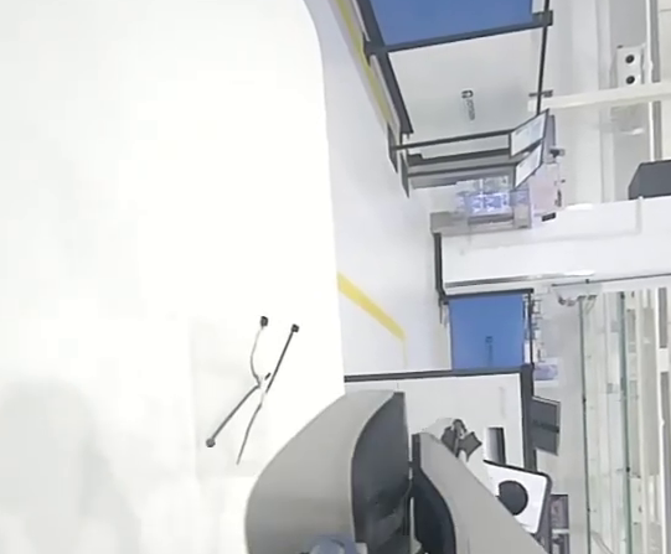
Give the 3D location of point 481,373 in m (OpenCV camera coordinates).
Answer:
(0.269, 0.182, 0.962)

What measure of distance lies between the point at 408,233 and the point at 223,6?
9.176 feet

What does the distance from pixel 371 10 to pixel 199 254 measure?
220.6 cm

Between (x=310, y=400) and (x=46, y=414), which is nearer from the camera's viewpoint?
(x=46, y=414)

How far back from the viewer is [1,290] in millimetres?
221

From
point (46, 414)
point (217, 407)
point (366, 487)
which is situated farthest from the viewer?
point (217, 407)

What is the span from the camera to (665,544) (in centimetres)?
367.1

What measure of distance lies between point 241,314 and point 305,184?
177mm

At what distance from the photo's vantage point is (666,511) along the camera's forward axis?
3712 millimetres

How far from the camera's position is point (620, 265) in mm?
3122

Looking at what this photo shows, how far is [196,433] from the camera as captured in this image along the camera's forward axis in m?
0.320

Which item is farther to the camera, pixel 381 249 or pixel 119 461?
pixel 381 249

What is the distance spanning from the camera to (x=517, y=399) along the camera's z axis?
935mm

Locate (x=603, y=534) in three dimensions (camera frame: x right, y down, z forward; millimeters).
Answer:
(2158, 2067, 3863)

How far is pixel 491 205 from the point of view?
11.472 ft

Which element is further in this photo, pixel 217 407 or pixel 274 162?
pixel 274 162

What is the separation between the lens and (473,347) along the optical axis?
11.844 ft

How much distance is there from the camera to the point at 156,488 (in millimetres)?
280

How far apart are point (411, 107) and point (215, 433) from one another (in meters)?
2.699

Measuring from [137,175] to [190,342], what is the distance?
9.0cm

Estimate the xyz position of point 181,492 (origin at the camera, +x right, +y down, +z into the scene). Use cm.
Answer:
(-8.4, 12.1, 29.5)

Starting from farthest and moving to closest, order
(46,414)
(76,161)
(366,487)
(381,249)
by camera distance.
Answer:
(381,249) → (76,161) → (46,414) → (366,487)

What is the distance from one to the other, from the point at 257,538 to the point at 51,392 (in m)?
0.170
